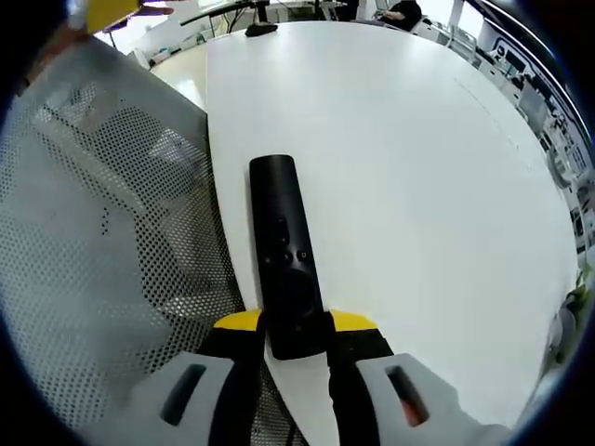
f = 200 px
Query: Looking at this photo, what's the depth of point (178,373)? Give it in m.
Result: roughly 0.043 m
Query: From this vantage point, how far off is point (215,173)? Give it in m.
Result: roughly 0.172 m
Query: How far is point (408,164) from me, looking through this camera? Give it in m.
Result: roughly 0.170 m
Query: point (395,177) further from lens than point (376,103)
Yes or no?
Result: no
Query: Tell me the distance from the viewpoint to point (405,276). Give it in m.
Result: roughly 0.135 m
